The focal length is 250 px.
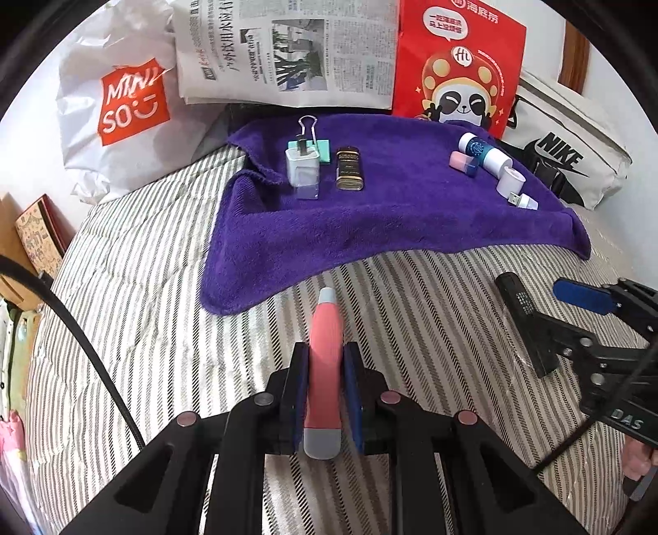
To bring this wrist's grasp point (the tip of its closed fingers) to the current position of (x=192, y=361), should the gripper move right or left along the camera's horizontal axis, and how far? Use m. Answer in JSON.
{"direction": "left", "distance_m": 0.073}

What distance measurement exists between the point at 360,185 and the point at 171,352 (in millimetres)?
189

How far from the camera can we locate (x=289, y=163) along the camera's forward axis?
19.0 cm

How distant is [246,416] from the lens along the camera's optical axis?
6.9cm

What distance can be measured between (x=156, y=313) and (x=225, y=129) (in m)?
0.26

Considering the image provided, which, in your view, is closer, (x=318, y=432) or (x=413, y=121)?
(x=318, y=432)

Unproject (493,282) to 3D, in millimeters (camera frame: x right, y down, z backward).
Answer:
(124, -3, -155)

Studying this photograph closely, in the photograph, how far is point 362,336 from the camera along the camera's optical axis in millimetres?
133

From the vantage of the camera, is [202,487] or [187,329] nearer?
[202,487]

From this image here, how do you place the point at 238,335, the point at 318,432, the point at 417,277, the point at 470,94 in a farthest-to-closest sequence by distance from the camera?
1. the point at 470,94
2. the point at 417,277
3. the point at 238,335
4. the point at 318,432

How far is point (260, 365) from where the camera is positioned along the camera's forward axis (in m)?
0.12

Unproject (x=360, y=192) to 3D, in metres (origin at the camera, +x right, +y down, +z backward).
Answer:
(0.031, -0.080, -0.205)

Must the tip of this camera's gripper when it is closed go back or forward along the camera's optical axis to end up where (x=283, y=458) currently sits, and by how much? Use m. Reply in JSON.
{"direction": "back", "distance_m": 0.035}

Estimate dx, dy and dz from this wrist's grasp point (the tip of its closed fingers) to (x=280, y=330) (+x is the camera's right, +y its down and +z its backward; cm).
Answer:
(-2.4, -1.1, -0.4)

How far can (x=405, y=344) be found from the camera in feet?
0.43

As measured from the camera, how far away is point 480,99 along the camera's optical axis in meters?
0.25

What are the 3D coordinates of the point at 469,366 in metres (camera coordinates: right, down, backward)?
(0.082, 0.046, -0.121)

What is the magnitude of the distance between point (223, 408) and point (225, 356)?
2.8 cm

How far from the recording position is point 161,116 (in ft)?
0.56

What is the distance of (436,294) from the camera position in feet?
0.49

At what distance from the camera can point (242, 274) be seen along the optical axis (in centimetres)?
13.6

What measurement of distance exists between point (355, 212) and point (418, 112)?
26.5 cm

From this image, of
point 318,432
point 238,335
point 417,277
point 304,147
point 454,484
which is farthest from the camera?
point 304,147

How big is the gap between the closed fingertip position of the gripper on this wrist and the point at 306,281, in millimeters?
45

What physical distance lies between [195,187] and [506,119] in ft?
1.59

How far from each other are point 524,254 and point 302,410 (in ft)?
0.73

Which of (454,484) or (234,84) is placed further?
(234,84)
